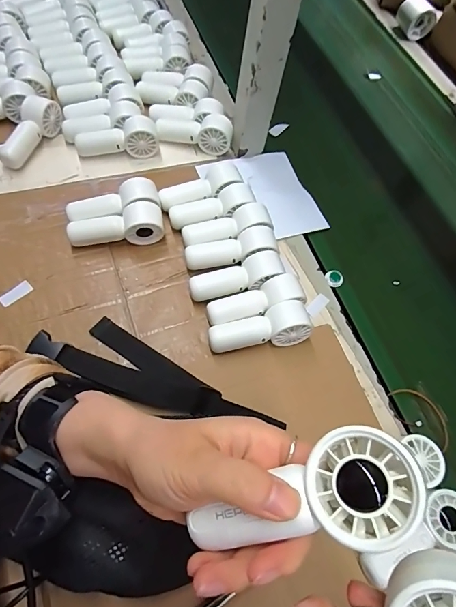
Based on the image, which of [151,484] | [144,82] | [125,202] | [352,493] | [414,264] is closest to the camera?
[352,493]

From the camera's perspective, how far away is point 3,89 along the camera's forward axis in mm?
531

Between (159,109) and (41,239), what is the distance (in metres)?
0.261

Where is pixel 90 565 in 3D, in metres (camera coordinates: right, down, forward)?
(-0.097, 0.185, 0.269)

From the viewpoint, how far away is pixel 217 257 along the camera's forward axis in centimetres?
45.4

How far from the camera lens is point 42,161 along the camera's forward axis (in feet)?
1.706

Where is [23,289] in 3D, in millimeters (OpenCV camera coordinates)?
(-231, -16, 430)

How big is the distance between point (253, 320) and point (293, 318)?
0.045 meters

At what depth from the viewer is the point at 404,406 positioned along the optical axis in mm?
428

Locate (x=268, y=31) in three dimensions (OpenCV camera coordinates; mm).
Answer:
(45, -299, 419)

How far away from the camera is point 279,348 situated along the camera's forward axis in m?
0.430

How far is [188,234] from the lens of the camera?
46.1 centimetres

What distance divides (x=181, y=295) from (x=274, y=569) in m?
0.317

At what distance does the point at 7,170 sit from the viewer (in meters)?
0.510

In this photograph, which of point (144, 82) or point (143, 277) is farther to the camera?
point (144, 82)

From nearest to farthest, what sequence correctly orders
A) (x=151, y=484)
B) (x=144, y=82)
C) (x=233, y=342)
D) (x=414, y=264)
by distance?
(x=151, y=484) < (x=233, y=342) < (x=144, y=82) < (x=414, y=264)

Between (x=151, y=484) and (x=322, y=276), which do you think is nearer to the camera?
(x=151, y=484)

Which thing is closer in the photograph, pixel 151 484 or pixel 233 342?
pixel 151 484

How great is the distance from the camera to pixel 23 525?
0.723 ft

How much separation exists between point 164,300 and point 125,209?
118mm

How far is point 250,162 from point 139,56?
0.263 meters

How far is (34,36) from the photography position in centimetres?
60.9

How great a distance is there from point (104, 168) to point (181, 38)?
27.4 centimetres
